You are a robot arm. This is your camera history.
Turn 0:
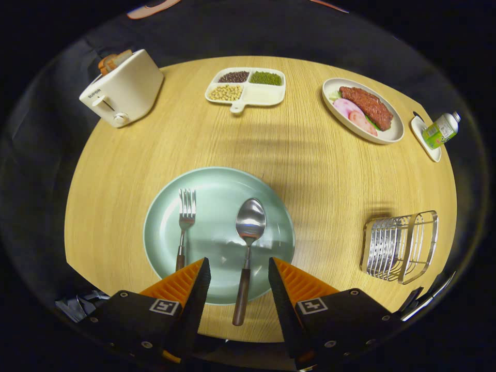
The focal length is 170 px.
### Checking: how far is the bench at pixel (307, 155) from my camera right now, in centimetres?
26.2 cm

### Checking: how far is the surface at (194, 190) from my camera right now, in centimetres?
24.4 cm

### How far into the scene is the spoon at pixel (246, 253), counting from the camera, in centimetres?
21.1 cm

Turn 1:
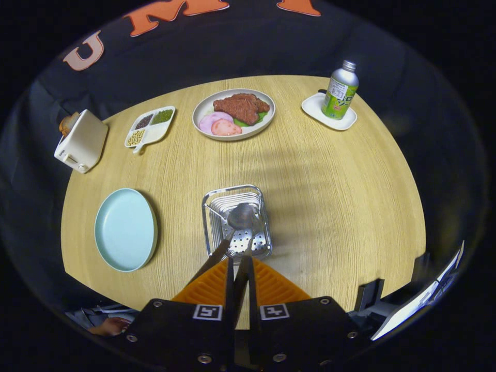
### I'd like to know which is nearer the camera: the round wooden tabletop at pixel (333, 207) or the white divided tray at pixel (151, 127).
the round wooden tabletop

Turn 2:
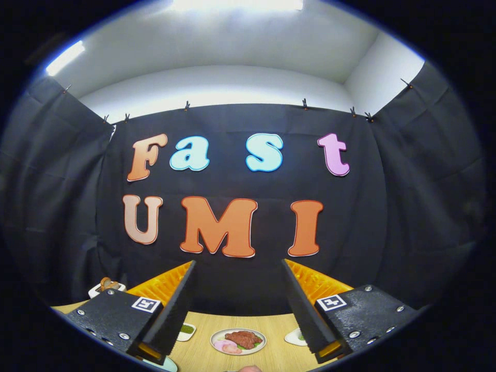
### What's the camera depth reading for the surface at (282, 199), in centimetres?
79.0 cm

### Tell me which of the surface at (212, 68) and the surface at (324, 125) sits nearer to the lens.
the surface at (324, 125)

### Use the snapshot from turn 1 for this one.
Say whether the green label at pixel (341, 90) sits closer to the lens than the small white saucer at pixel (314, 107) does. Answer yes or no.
yes

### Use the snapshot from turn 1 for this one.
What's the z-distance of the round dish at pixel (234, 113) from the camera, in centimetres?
38.0 cm

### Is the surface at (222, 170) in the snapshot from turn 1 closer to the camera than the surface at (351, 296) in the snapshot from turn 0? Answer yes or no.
no

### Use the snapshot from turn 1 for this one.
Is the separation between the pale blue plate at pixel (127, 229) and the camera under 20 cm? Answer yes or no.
no

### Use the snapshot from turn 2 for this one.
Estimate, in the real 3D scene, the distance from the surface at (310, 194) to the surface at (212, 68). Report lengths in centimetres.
171.7 cm

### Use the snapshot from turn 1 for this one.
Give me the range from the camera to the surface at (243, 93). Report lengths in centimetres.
41.5 cm

